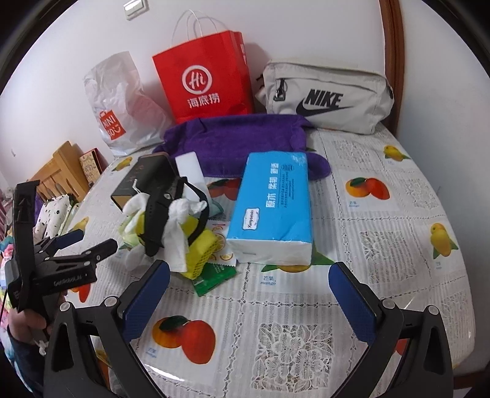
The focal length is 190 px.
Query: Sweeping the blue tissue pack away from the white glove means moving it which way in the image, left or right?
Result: right
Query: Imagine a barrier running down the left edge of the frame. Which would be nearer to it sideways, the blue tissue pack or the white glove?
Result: the white glove
